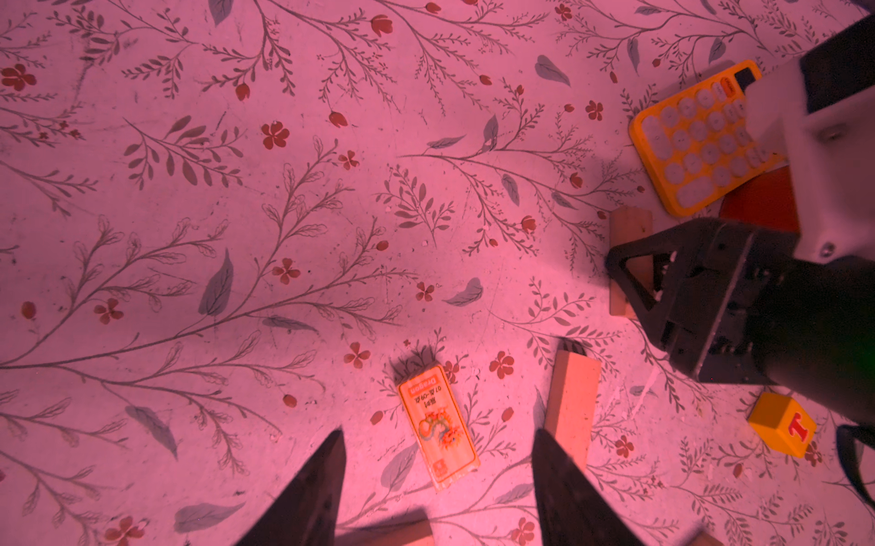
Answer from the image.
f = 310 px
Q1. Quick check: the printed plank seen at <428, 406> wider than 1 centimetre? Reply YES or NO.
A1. YES.

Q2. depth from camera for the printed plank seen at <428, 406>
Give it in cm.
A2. 17.6 centimetres.

